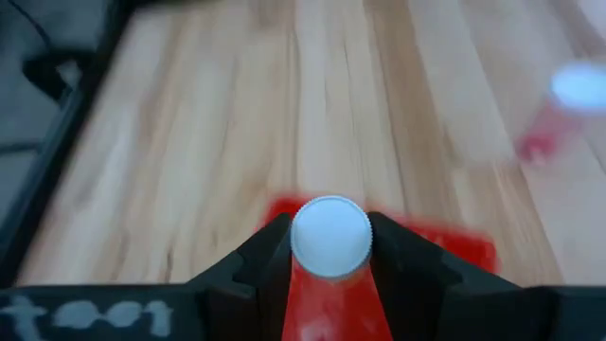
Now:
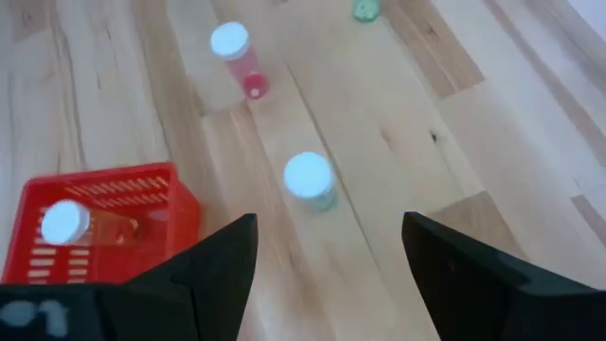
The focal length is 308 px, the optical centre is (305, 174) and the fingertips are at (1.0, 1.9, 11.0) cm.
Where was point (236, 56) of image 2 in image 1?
[574, 110]
